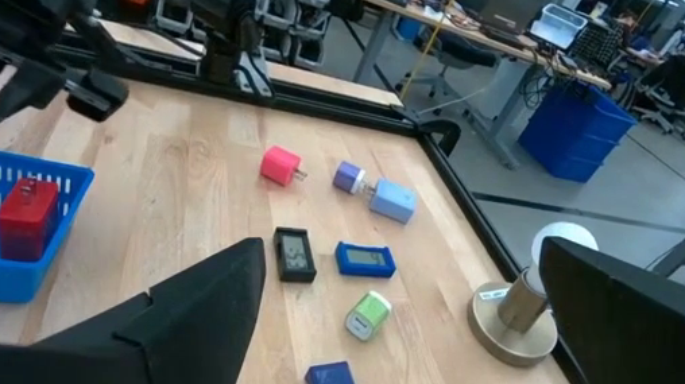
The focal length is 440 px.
| distance from camera to the red block at pixel (x=28, y=206) | 32 cm. |
| the pink plug block at pixel (x=281, y=163) left/right from fingers | Left by 11 cm. |
| the red block at pixel (x=28, y=206) lateral offset from jaws | Left by 25 cm. |
| the pink plug block at pixel (x=281, y=163) approach depth from fingertips | 41 cm. |
